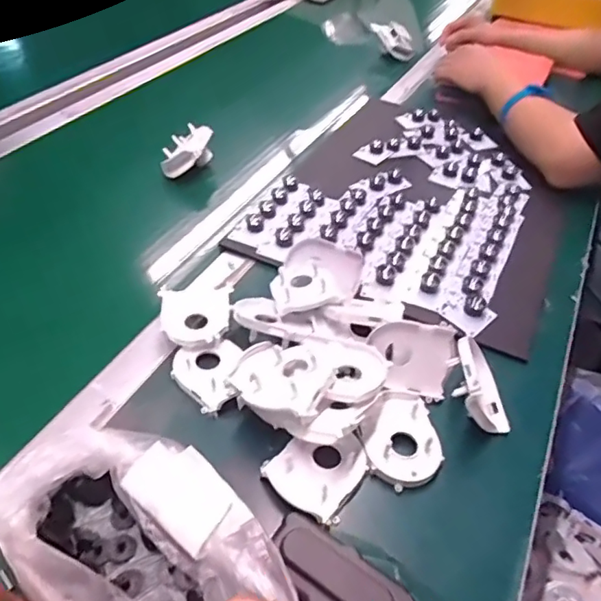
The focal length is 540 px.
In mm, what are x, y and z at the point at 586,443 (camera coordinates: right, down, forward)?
(390, 195, 730)

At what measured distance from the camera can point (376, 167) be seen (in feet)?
2.544

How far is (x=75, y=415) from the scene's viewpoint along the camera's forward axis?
473mm

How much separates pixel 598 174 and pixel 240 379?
56.4 cm

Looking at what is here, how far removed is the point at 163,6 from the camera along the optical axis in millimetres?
2049

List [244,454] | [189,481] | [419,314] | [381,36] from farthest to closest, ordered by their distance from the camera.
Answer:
[381,36], [419,314], [244,454], [189,481]

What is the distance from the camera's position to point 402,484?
1.413 feet

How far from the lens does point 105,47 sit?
210.0 centimetres

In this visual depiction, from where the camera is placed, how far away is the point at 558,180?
0.780 metres

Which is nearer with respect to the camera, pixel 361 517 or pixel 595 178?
pixel 361 517

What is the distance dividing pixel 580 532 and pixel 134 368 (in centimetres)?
70.4

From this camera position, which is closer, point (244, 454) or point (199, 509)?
point (199, 509)

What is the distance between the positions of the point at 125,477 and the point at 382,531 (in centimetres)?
19.7

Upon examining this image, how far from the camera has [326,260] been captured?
1.854ft

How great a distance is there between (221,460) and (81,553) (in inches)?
4.85

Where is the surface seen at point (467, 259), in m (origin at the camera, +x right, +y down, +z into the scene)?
(0.196, -0.048, 0.626)

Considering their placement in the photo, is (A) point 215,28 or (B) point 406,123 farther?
(A) point 215,28

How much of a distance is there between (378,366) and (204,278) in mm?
242

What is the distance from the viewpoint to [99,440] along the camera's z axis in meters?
0.409

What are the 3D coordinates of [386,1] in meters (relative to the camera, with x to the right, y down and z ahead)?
(0.242, -0.843, 1.507)

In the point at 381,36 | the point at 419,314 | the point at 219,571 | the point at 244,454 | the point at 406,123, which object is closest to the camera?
the point at 219,571

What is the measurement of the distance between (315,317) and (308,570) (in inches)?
9.21

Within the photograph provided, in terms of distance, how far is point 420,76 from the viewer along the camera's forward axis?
0.960 metres
